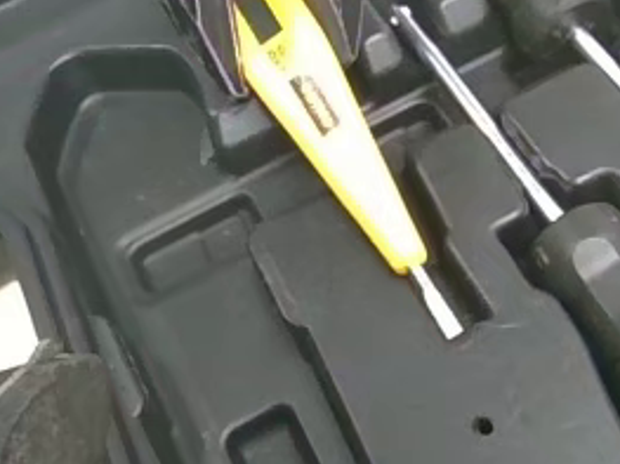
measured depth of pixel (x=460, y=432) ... 6.0 inches.
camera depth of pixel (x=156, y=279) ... 7.5 inches.
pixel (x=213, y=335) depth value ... 7.0 inches.
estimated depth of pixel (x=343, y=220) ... 7.1 inches.
